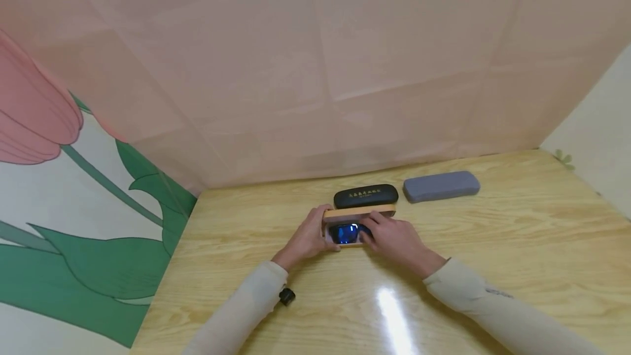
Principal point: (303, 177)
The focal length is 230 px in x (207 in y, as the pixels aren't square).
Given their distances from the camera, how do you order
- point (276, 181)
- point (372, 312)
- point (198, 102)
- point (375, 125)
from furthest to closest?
point (276, 181)
point (375, 125)
point (198, 102)
point (372, 312)

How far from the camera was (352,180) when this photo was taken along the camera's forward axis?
686mm

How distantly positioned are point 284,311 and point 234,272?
15.7 centimetres

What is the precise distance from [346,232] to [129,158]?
1.805 ft

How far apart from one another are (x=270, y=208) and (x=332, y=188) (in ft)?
0.618

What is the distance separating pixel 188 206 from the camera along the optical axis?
0.725 meters

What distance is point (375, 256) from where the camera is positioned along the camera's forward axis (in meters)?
0.471

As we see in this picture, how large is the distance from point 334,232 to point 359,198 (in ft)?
0.376

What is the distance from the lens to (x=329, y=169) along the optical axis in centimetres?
67.6

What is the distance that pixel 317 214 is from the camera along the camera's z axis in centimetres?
50.2

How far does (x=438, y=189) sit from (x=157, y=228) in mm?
688

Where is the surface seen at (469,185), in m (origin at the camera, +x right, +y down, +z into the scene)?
(0.389, 0.022, 0.547)

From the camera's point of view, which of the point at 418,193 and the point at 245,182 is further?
the point at 245,182

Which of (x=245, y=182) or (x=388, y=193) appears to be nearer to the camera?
(x=388, y=193)

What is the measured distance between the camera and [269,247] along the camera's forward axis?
58.1 centimetres

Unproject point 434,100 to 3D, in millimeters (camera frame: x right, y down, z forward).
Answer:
(286, -185, 507)

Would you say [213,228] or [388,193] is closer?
[388,193]

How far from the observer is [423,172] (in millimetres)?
646

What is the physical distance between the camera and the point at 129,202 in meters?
0.517

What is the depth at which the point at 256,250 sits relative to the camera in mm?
581

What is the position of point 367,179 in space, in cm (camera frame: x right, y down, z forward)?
(18.5, 0.8, 67.6)

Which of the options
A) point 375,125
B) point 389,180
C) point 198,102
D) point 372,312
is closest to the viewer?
point 372,312

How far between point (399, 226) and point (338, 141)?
0.267 m
